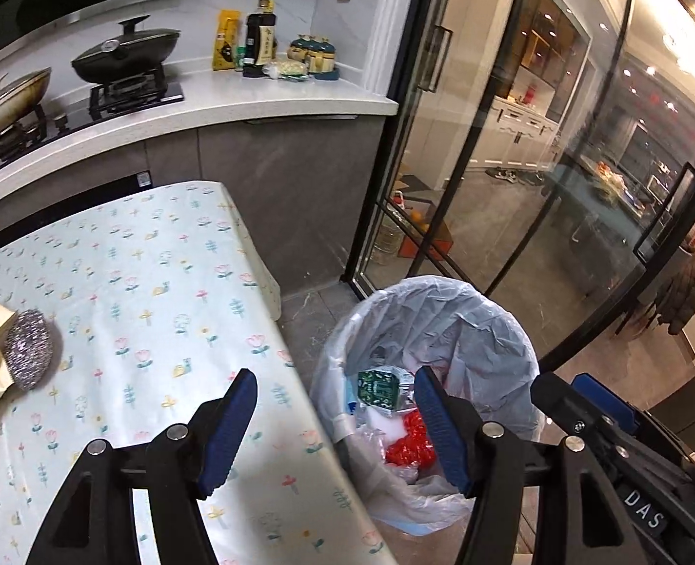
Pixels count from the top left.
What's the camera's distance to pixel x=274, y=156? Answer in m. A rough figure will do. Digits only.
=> 0.69
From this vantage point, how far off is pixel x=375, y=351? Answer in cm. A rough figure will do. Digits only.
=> 46
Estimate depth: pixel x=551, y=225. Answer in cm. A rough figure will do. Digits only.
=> 53
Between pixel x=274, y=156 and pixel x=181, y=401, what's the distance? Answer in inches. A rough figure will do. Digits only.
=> 25
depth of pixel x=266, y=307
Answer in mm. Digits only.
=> 292
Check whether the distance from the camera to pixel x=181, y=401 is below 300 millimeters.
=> yes
